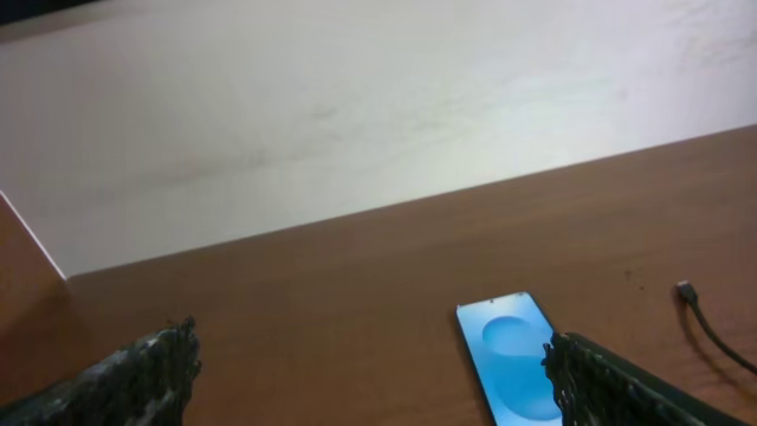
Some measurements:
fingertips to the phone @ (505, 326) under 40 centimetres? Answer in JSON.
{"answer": true}
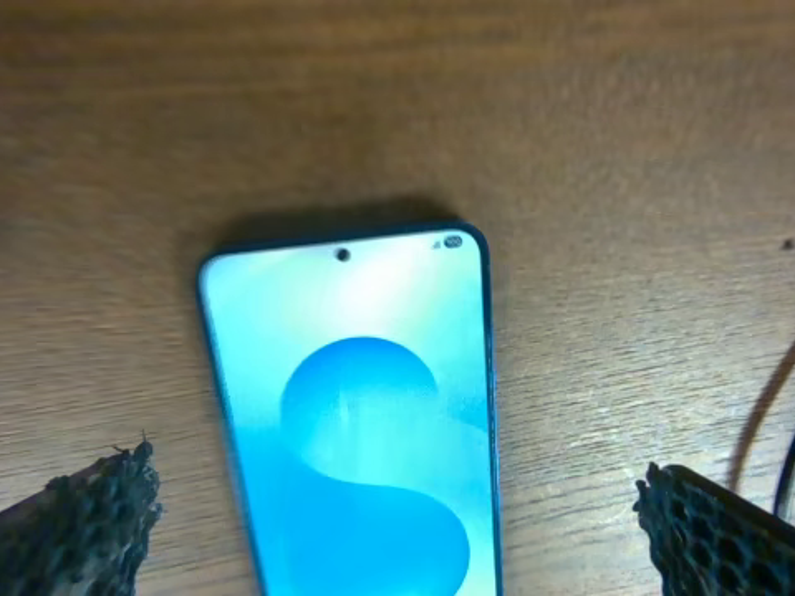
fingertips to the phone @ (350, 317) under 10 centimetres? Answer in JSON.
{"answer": true}
